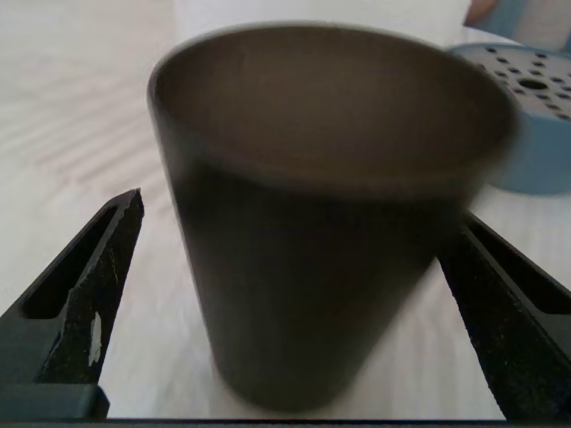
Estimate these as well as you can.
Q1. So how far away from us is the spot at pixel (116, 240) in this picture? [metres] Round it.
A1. About 0.10 metres.

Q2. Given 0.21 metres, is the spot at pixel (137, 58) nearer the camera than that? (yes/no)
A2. No

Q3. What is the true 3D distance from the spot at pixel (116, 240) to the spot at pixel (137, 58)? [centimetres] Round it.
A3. Somewhere around 39 centimetres.

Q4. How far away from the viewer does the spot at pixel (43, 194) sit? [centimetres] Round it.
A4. 25 centimetres or so.

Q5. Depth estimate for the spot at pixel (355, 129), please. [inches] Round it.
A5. 5 inches or so.

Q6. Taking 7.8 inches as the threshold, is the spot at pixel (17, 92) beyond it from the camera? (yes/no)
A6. Yes

